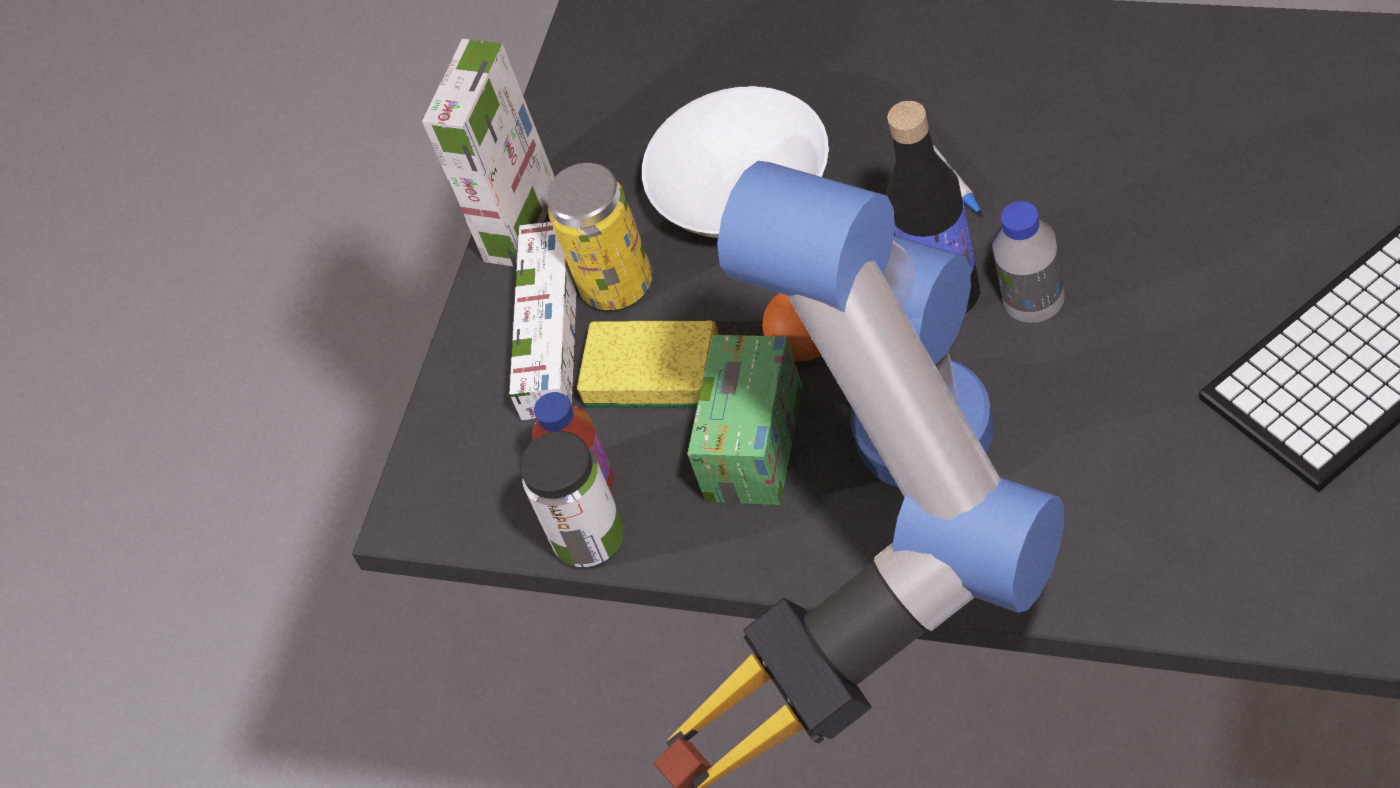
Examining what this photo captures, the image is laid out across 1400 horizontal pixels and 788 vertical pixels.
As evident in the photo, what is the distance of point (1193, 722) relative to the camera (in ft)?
9.948

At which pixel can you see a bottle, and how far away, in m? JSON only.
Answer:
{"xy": [927, 191], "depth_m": 2.120}

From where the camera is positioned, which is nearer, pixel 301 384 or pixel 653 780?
pixel 653 780

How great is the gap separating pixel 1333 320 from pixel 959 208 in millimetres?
315

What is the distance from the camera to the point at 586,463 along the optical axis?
208.8 cm

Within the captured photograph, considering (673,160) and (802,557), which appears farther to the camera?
(673,160)

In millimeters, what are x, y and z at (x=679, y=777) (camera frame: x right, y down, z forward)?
(-15, 279, 1929)

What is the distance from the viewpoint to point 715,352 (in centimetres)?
218.1

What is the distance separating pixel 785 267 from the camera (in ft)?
5.999

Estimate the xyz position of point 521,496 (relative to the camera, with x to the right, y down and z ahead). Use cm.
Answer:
(-15.0, 8.6, 223.0)

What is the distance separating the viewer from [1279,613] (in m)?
2.020

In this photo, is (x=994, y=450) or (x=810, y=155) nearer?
(x=994, y=450)

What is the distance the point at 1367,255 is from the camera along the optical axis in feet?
7.138

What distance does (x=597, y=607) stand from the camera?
10.790 feet

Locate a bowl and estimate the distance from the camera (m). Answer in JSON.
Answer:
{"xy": [725, 147], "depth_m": 2.394}

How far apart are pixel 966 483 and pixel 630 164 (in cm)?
66.6

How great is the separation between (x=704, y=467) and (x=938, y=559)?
0.318m

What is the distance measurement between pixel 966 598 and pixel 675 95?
73.5 cm

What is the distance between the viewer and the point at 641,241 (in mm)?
2302
